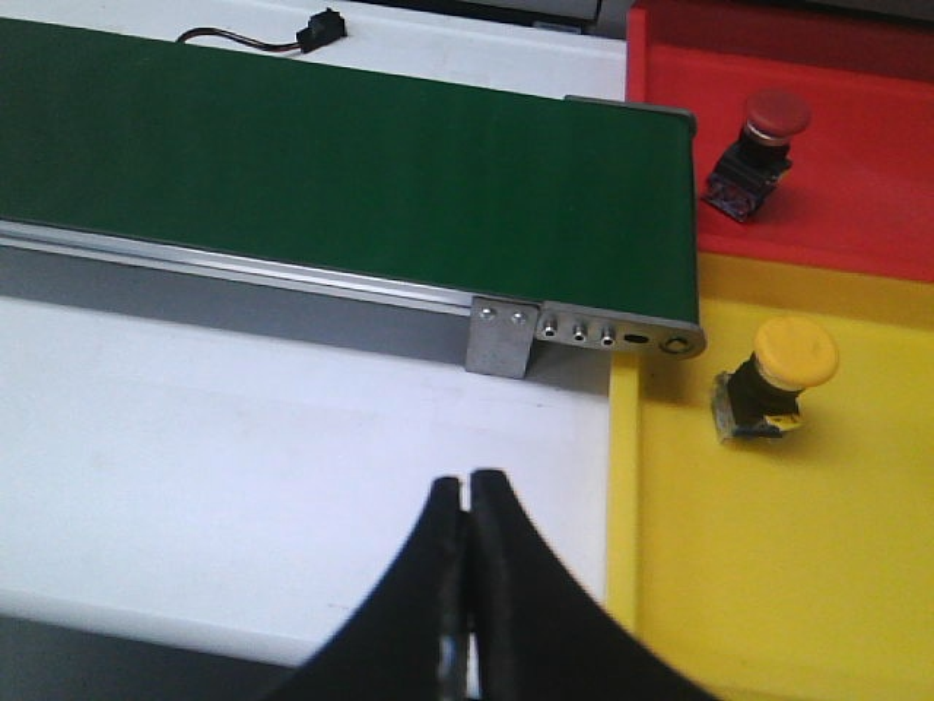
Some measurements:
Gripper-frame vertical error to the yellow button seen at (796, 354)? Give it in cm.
You'd move 5.3 cm down.
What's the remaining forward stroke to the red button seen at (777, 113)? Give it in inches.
About 13.3 in along the axis.
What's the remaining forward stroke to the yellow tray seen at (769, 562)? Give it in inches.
About 7.6 in along the axis.
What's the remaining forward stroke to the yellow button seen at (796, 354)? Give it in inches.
About 8.2 in along the axis.
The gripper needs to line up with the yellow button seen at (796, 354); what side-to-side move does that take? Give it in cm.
14.7 cm to the right, more or less.
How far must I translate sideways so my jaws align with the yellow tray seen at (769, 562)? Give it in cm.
Something like 14.4 cm to the right.
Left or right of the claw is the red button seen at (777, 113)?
Should be right.
